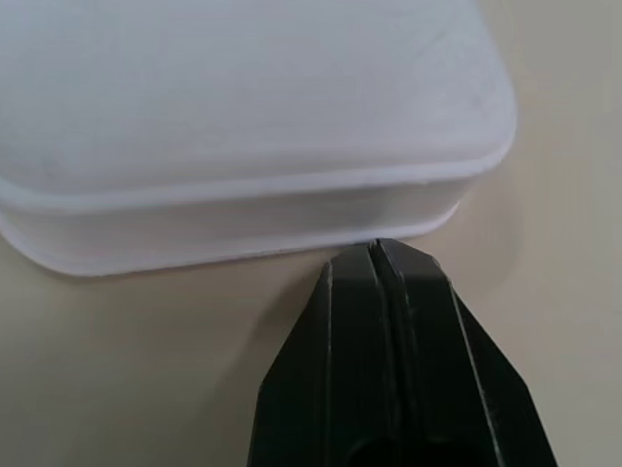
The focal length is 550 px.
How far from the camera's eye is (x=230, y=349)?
0.094 metres

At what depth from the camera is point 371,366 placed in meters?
0.061

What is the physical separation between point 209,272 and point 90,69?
0.038 metres

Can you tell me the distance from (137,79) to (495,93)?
0.194 feet

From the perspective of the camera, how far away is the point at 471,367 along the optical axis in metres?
0.061

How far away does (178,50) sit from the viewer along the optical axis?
0.280 feet

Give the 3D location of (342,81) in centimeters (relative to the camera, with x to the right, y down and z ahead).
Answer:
(0.5, -2.4, 8.7)

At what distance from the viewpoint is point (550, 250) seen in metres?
0.110

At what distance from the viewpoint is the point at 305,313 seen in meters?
0.071

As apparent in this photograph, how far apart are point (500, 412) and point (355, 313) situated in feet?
0.066

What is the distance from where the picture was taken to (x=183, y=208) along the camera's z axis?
3.03 inches

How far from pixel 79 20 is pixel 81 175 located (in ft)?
0.091

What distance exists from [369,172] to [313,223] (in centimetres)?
1.4

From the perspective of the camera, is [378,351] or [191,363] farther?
[191,363]

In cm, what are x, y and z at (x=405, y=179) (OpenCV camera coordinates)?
(1.5, -0.8, 8.4)

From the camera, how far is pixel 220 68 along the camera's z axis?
85mm

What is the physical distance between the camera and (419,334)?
6.3 cm

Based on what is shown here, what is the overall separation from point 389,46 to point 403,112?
1.4cm

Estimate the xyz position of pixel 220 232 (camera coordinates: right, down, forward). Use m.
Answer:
(-0.014, 0.000, 0.086)

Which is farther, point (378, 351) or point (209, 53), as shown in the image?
point (209, 53)
